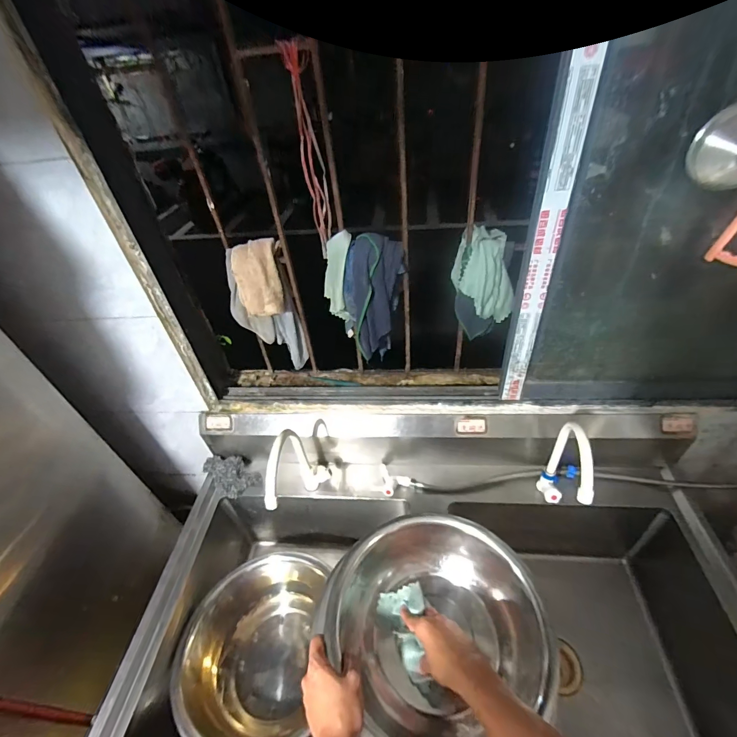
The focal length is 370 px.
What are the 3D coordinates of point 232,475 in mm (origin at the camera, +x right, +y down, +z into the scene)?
(-369, 290, 1013)

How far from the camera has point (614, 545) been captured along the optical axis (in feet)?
3.251

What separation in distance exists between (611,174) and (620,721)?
45.49 inches

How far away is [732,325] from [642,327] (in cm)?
16.4

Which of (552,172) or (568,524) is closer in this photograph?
(552,172)

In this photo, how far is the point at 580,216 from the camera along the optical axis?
2.085ft

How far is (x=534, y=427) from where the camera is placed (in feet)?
3.166

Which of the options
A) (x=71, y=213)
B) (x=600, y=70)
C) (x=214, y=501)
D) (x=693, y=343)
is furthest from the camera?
(x=214, y=501)

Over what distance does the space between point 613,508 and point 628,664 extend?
350 millimetres

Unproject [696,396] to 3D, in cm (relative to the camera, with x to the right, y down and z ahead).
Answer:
(73.7, 6.2, 84.1)

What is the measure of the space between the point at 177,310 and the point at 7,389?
0.612 metres

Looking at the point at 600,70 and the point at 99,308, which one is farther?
the point at 99,308

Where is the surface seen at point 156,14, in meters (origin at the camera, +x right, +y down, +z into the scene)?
(-0.402, -0.672, 0.712)

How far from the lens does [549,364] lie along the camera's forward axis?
0.827 m

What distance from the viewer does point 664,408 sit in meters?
0.855

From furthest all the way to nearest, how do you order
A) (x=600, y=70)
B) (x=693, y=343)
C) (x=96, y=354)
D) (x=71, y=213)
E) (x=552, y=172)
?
1. (x=96, y=354)
2. (x=693, y=343)
3. (x=71, y=213)
4. (x=552, y=172)
5. (x=600, y=70)

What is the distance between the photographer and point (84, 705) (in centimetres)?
97.7

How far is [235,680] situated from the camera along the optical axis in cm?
87.0

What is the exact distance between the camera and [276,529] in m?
1.169

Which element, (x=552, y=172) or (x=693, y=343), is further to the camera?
(x=693, y=343)

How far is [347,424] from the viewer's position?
3.223 feet

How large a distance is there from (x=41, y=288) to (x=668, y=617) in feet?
5.093

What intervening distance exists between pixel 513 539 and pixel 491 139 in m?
1.044
